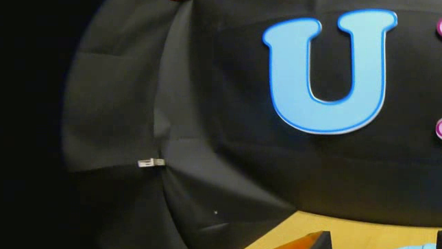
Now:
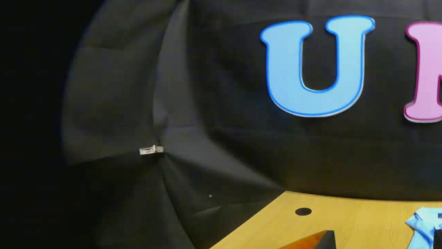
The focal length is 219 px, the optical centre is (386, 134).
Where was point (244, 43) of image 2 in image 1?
[246, 46]
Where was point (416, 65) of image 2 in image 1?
out of view
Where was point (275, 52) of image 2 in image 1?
[279, 56]
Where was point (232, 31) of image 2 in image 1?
[234, 33]
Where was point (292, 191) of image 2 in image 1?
[305, 212]
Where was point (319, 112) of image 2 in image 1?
[332, 128]
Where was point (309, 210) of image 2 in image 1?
hidden
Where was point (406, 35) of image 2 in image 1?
[438, 33]
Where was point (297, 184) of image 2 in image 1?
[310, 206]
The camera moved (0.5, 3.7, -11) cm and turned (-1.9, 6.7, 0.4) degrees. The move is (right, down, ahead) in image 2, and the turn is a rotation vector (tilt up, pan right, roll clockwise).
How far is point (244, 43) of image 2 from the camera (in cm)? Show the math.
Match in image 1: (246, 46)
Lens distortion: too large to triangulate
Depth by eye ≈ 50.7 cm
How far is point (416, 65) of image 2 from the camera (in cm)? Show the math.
Match in image 1: out of view, so can't triangulate
Depth by eye ≈ 57.1 cm
